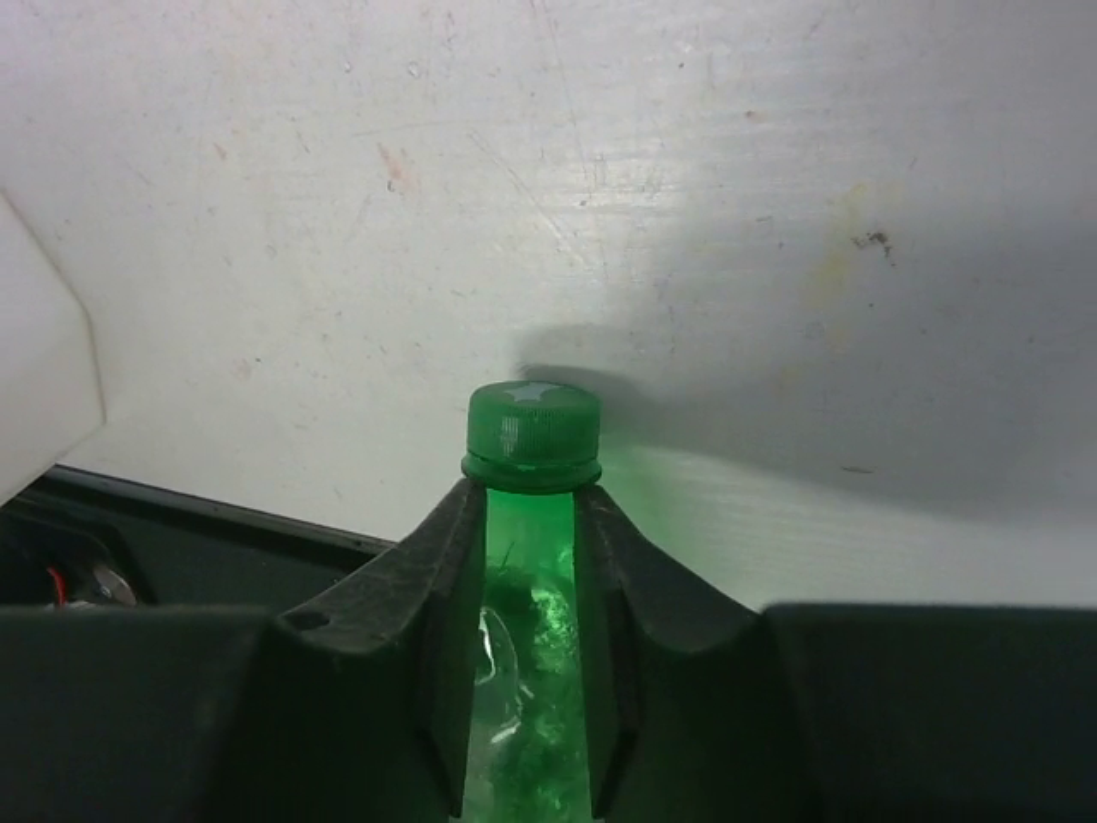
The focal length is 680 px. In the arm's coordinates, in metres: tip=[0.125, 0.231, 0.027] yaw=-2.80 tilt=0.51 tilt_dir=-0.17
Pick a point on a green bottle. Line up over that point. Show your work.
Green bottle: at (533, 439)
Spot straight below the gripper: (531, 494)
Gap right in the picture ≈ 0.002 m
Gap up in the picture ≈ 0.018 m
Picture right, in the arm's axes = (cos(yaw), sin(yaw)) = (cos(-2.80), sin(-2.80)) = (-0.942, -0.335)
Picture up, in the arm's axes = (-sin(yaw), cos(yaw)) = (0.335, -0.942)
Move = gap right · picture right + gap up · picture up = 0.002 · (-0.942, -0.335) + 0.018 · (0.335, -0.942) = (0.004, -0.018) m
Goal = tip + move = (0.125, 0.231) + (0.004, -0.018) = (0.129, 0.213) m
Distance to move = √(0.004² + (-0.018)²) = 0.018 m
Lined up before moving (within 0.02 m)? 0.018 < 0.02, so yes
